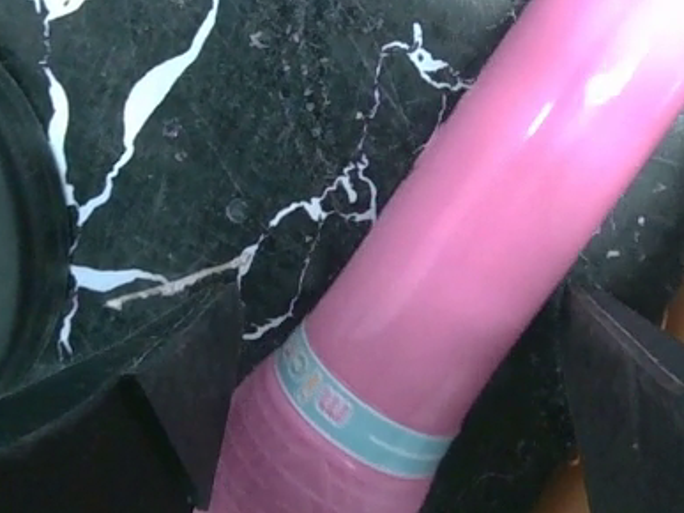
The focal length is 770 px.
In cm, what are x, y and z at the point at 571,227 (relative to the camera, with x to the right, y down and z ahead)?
(3.9, -0.5, 12.7)

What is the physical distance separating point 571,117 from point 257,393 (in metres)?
0.073

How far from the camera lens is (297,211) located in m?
0.164

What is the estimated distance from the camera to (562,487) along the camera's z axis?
0.503 feet

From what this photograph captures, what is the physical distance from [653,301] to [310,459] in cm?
8.0

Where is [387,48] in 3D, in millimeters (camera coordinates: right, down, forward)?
(9, -42, 152)

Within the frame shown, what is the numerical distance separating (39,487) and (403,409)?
70mm

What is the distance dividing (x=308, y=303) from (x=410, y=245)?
4.7 centimetres

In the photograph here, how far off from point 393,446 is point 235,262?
0.057 m

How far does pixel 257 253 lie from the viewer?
0.168 m

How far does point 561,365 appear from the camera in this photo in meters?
0.156

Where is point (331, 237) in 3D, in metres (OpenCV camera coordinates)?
(-0.002, -0.004, 0.165)

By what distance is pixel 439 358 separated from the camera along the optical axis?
5.12 inches

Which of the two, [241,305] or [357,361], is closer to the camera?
[357,361]

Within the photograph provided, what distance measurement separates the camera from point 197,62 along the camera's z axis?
15.8 cm

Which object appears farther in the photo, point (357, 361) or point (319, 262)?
point (319, 262)

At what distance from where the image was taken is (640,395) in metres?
0.097

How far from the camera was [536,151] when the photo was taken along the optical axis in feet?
0.398

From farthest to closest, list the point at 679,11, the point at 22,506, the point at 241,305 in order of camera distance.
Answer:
the point at 241,305, the point at 679,11, the point at 22,506

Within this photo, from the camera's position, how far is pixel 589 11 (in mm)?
118

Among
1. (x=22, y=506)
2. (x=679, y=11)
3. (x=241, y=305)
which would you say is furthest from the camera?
(x=241, y=305)
